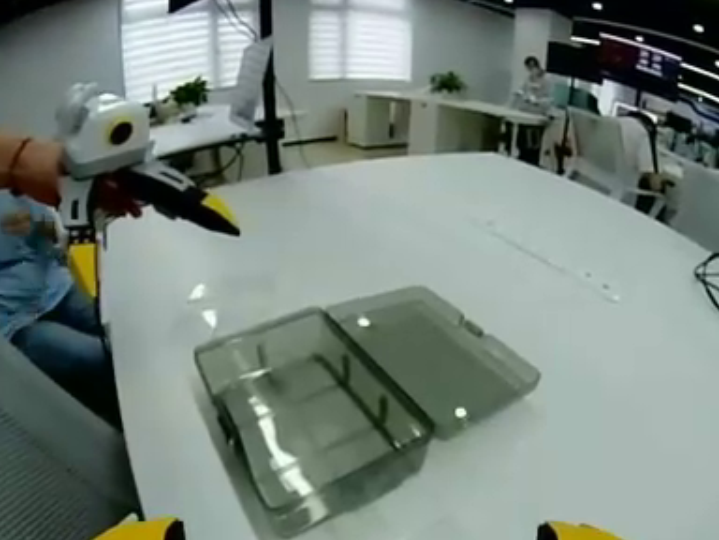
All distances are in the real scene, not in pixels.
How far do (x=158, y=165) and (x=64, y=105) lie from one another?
0.120m

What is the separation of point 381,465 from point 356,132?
5.093 meters

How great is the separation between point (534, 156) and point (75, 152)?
449.7 centimetres

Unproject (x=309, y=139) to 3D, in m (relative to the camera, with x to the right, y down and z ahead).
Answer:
(-0.658, -1.788, 5.170)

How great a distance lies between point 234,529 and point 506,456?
20.1 centimetres

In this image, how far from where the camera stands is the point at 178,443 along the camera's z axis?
0.261m

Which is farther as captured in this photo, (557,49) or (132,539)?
(557,49)

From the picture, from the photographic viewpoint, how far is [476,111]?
3.405 metres

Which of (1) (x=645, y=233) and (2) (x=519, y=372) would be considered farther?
(1) (x=645, y=233)

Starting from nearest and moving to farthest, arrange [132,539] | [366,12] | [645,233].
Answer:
[132,539] → [645,233] → [366,12]

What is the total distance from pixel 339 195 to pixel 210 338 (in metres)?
0.463

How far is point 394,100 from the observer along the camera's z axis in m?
4.562

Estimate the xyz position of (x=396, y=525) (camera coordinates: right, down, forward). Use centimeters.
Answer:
(2.3, 15.8, 20.9)

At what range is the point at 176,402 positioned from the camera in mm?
299

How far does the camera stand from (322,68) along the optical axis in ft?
15.801

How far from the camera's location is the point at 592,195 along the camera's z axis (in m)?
0.957

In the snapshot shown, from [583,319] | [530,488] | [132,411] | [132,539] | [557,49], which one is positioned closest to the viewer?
[132,539]

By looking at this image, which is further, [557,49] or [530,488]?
[557,49]

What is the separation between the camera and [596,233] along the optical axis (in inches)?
27.13

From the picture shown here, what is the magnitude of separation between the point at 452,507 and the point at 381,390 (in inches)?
3.86

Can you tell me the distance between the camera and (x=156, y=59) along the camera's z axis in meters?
3.913

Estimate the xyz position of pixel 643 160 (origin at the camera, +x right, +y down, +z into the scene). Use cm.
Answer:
(140.7, -63.8, 158.6)

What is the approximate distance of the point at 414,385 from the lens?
28.7 centimetres
